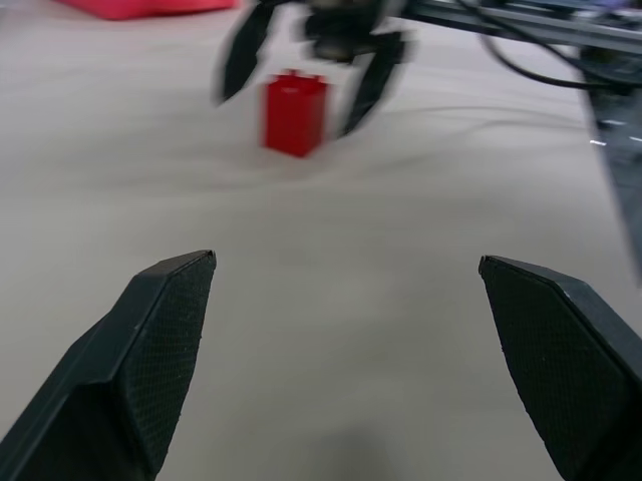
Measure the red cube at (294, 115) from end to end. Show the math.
True size ~ 5.0 cm
Opposite edges: (291, 154), (298, 72)
Apparent size = sqrt((298 - 291)**2 + (154 - 72)**2) = 82 px
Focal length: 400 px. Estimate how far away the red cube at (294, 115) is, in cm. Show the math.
Depth = focal length * true size / apparent size = 400 * 5.0 / 82 = 24.4 cm
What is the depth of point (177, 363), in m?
0.08
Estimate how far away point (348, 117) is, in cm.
24.0
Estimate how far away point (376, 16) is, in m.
0.22
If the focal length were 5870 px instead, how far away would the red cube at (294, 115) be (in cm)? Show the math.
Depth = focal length * true size / apparent size = 5870 * 5.0 / 82 = 357.9 cm
